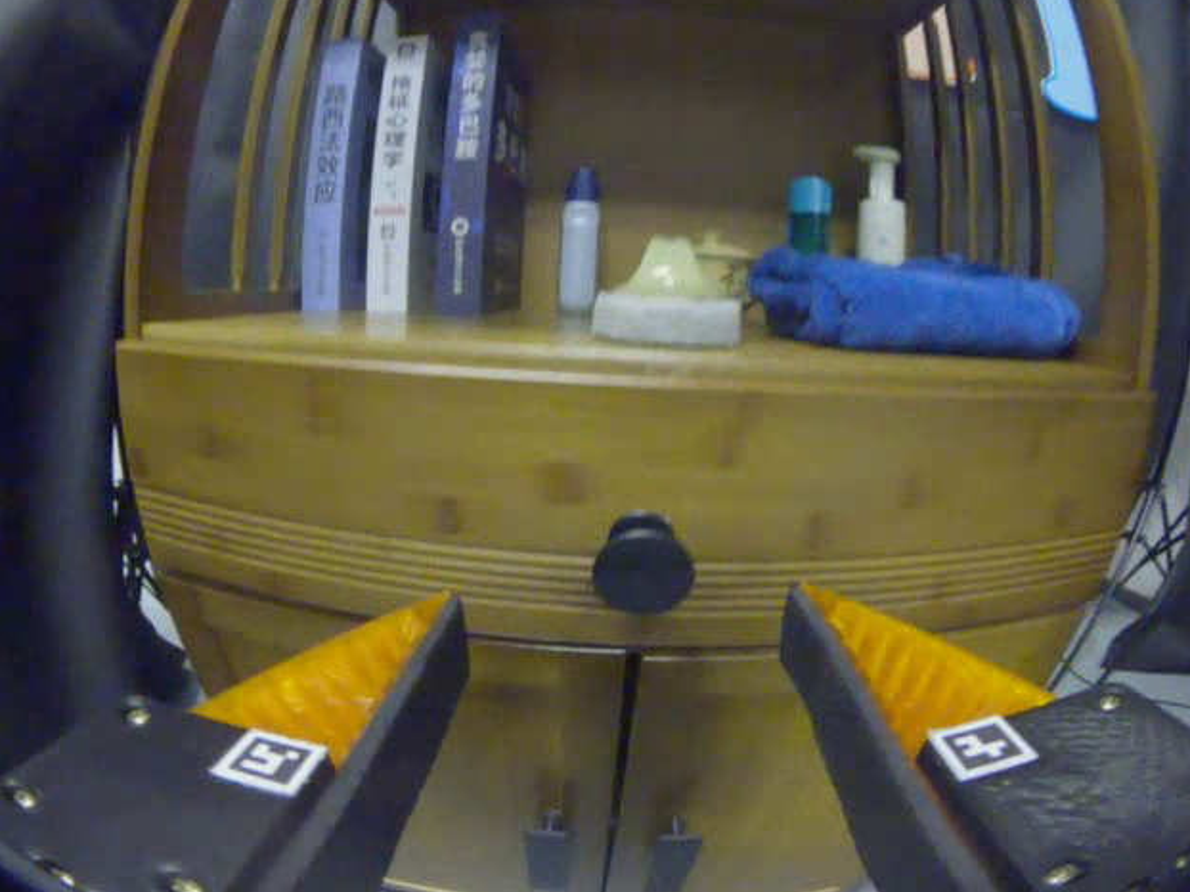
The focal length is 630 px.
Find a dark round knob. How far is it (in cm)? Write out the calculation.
Position in the image: (639, 563)
Endpoints: (594, 563), (691, 563)
Apparent span = 691 - 594 = 97 px
Real span ≈ 3.5 cm
Depth = focal length * real span / apparent span = 630 * 3.5 / 97 = 22.7 cm
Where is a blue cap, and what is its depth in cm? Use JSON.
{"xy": [810, 194], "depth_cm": 49.8}
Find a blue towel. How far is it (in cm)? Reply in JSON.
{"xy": [938, 305], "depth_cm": 30.1}
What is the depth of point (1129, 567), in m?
0.969
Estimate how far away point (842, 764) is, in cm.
8.9
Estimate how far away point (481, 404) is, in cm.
24.1
